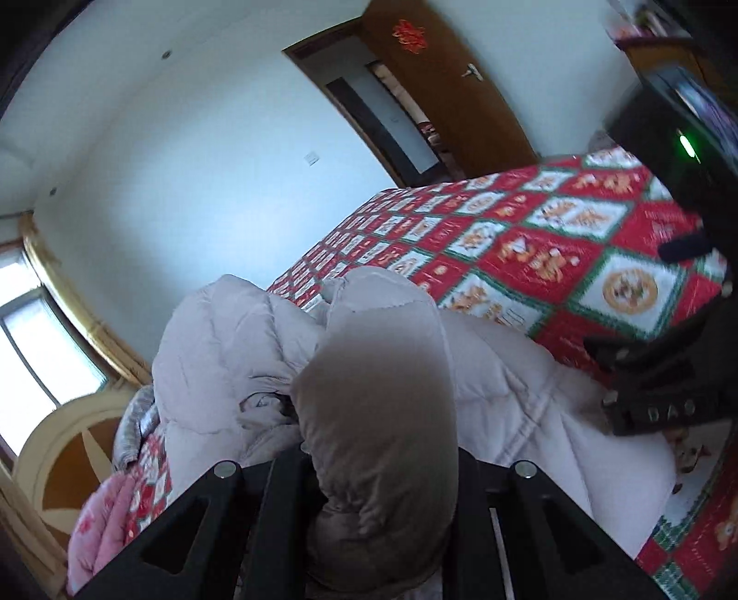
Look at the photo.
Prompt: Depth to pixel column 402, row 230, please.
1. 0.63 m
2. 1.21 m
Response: 1

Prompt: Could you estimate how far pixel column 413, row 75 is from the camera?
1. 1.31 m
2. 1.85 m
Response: 2

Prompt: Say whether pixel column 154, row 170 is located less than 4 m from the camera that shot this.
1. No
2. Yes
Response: 2

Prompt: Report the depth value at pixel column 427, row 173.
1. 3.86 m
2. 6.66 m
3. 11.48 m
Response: 1

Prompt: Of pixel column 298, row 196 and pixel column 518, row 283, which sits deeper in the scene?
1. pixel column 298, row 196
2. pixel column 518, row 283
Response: 1

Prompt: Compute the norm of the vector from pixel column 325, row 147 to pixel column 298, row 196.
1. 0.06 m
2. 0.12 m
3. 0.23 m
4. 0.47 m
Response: 4

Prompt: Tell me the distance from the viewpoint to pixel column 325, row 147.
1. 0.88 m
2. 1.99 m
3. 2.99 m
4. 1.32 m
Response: 2

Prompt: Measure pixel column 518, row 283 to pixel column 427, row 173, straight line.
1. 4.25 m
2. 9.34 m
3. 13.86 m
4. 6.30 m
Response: 1

